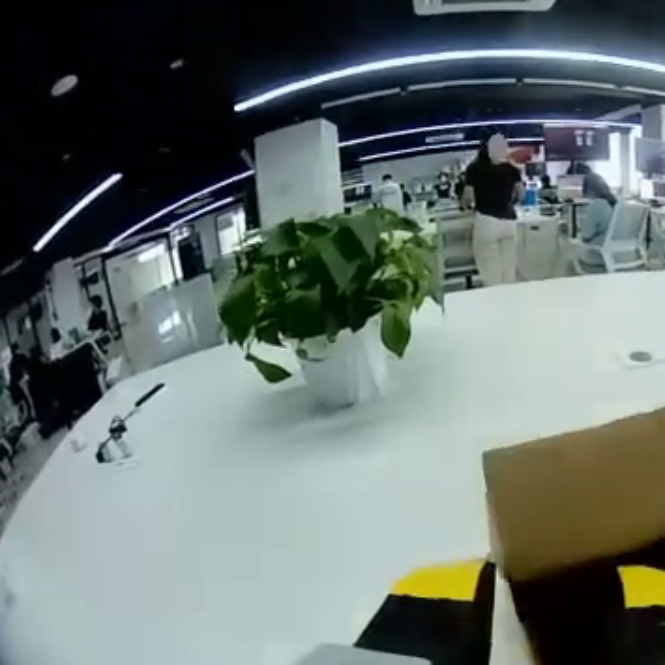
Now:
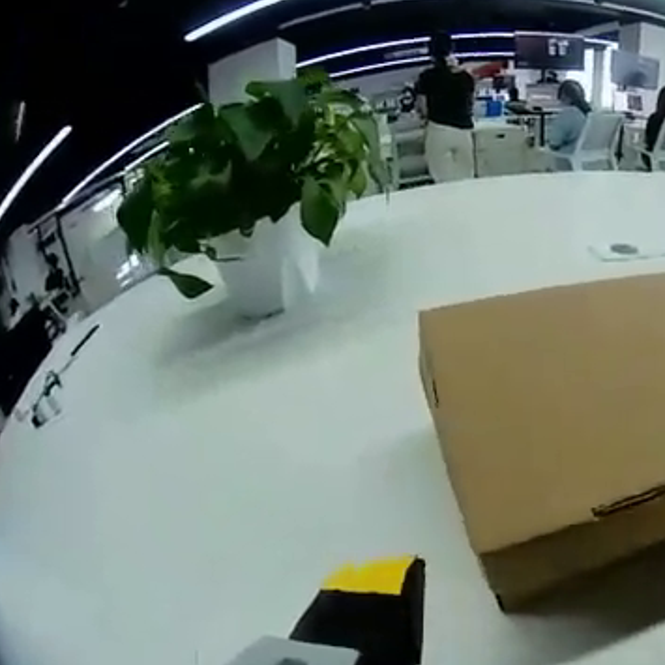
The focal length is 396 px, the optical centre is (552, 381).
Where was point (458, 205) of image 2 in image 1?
[502, 313]
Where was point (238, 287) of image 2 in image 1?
[317, 380]
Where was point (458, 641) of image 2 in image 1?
[508, 647]
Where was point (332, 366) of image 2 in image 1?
[407, 455]
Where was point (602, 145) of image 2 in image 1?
[630, 235]
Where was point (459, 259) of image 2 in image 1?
[505, 368]
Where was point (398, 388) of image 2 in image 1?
[463, 476]
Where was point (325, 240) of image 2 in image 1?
[398, 354]
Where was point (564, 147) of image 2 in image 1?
[595, 238]
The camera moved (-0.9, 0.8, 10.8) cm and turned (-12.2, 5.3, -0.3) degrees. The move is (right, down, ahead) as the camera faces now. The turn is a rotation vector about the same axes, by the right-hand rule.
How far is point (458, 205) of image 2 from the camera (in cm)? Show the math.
In image 1: (502, 313)
Lens distortion: too large to triangulate
Depth ~ 72.2 cm
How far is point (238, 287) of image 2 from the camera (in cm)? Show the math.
In image 1: (317, 380)
Lens distortion: too large to triangulate
Depth ~ 36.5 cm
